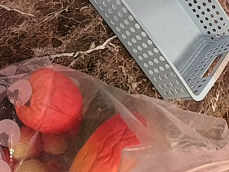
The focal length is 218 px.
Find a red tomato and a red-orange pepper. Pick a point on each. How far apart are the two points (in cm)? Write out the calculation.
Red tomato: at (51, 100), depth ~ 18.9 cm
Red-orange pepper: at (102, 153), depth ~ 16.2 cm
Offset in the image plane ~ 6.0 cm
Depth offset = 18.9 - 16.2 = 2.7 cm
Distance = sqrt(offset in the image plane**2 + depth offset**2) = sqrt(6.0**2 + 2.7**2) = 6.6 cm
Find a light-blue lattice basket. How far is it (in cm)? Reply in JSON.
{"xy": [159, 4], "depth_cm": 42.6}
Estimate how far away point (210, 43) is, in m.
0.44
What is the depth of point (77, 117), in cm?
20.8
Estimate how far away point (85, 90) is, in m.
0.23
